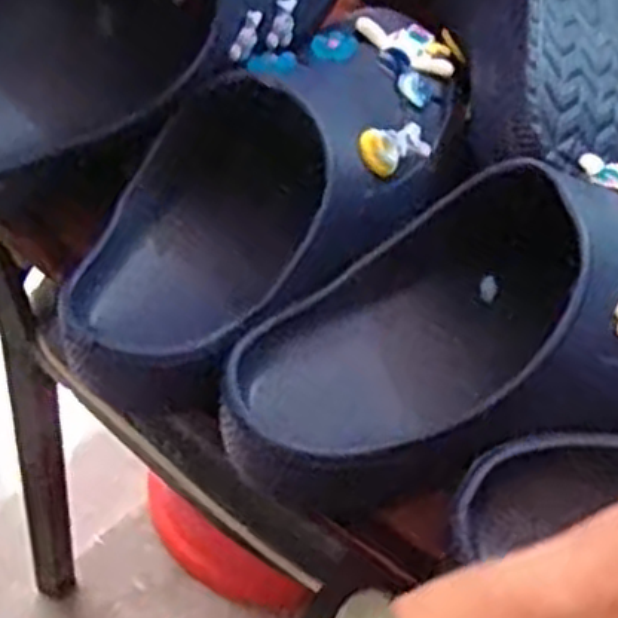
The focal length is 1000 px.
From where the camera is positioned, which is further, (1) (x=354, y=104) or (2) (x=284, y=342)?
(1) (x=354, y=104)

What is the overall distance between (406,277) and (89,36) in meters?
0.210

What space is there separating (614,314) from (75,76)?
298 millimetres

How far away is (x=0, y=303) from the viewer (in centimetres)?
73.9

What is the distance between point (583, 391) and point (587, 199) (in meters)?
0.092

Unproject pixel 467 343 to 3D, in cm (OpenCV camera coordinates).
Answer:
(7.9, 1.8, 50.2)

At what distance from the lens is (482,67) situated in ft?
1.832

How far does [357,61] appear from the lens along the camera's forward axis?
1.832ft

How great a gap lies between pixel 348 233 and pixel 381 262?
22mm

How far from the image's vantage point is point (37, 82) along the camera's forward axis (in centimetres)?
51.8

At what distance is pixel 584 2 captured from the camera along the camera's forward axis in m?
0.565

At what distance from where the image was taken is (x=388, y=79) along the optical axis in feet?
1.829

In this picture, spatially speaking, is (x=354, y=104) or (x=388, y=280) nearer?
(x=388, y=280)

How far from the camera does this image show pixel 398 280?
483 millimetres

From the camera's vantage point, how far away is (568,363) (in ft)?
1.335

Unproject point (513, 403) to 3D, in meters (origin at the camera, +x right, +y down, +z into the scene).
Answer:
(0.083, 0.039, 0.411)

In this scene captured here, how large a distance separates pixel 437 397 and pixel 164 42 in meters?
0.244

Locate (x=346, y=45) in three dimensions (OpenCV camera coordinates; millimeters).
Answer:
(21, -145, 564)

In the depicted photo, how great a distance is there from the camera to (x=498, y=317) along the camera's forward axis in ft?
1.663

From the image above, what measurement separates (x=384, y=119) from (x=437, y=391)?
146 millimetres
